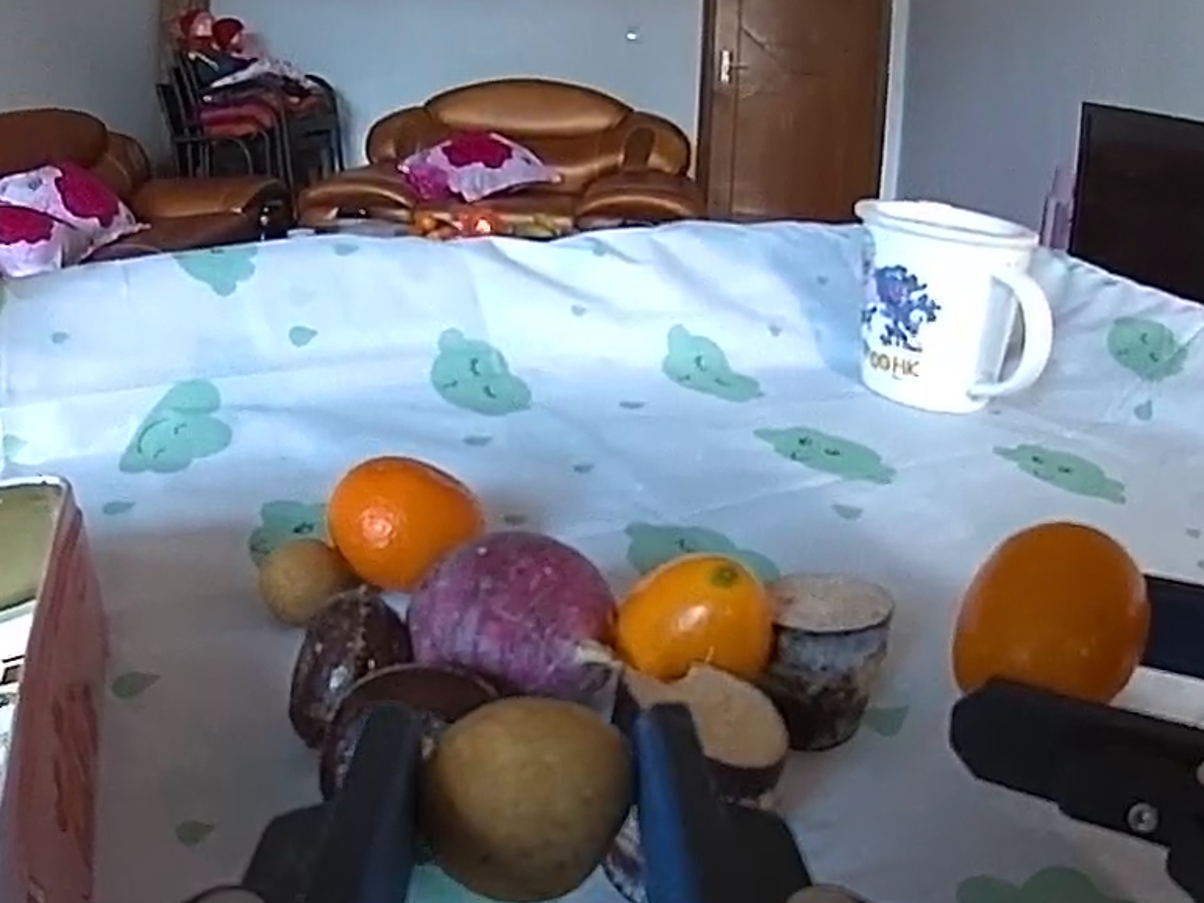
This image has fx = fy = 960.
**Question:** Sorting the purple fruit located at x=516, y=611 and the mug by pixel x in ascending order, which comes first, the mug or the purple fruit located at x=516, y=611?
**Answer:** the purple fruit

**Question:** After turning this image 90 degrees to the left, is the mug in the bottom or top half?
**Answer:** top

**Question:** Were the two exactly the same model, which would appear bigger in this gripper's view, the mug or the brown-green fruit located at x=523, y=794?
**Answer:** the brown-green fruit

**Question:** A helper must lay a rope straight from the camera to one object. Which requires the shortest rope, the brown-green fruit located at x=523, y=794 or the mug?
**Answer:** the brown-green fruit

